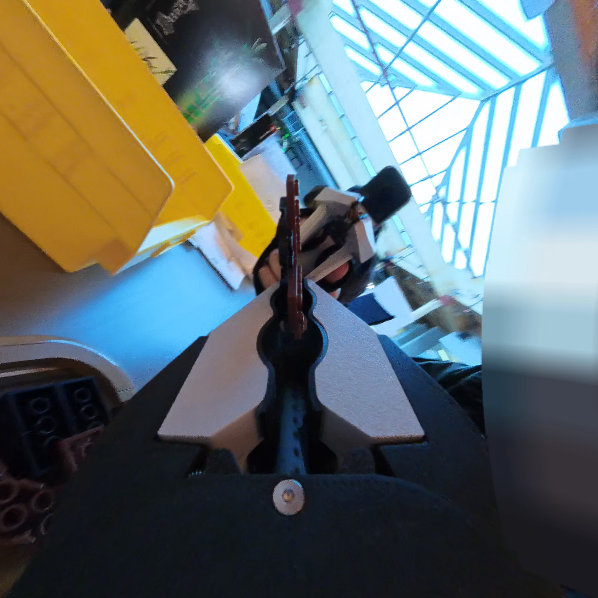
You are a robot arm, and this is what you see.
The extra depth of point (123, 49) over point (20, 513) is 21.2 cm.
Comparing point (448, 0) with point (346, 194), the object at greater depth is point (448, 0).
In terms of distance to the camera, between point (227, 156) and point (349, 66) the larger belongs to point (349, 66).
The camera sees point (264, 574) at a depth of 4.0 cm.
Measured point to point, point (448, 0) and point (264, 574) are 657.0 cm apart.
